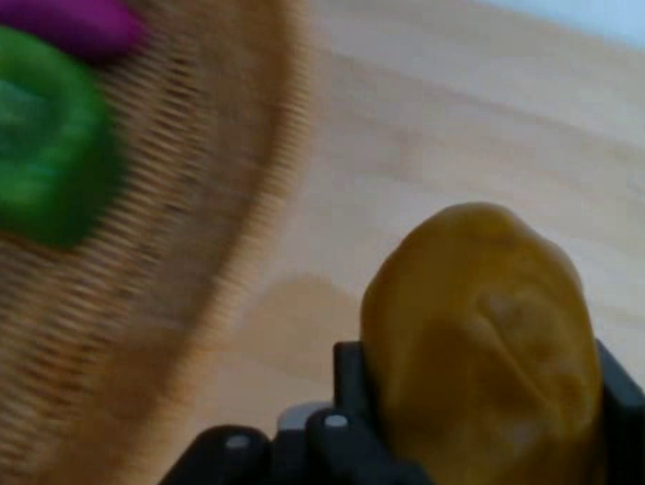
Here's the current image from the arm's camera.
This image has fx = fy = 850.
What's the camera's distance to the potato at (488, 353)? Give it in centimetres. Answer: 14.6
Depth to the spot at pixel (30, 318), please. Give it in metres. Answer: 0.356
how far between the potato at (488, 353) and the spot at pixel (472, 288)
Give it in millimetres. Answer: 12
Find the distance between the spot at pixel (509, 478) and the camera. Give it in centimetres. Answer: 14.2
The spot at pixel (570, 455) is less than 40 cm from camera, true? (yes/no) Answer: yes
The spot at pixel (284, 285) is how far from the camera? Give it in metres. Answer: 0.380
